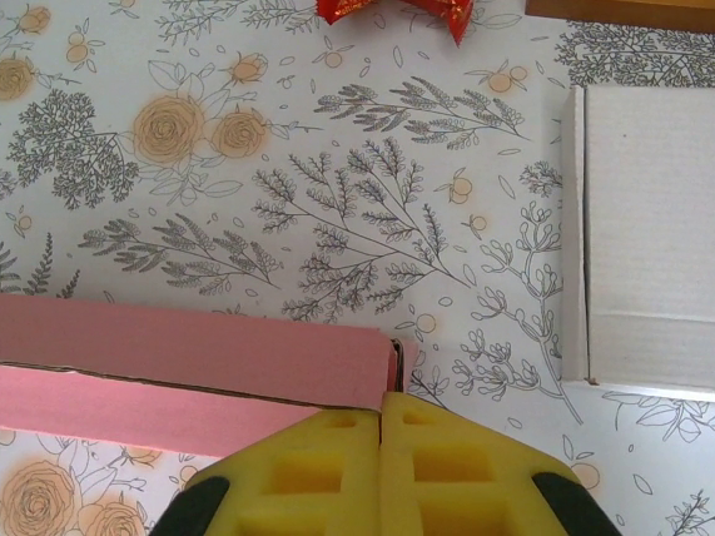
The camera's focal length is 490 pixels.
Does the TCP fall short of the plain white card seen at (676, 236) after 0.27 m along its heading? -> No
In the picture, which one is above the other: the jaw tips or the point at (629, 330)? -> The point at (629, 330)
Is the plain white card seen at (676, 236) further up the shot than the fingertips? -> Yes
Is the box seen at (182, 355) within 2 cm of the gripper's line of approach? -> No
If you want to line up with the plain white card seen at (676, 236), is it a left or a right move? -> right
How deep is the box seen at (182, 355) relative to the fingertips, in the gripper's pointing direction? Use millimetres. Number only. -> 10
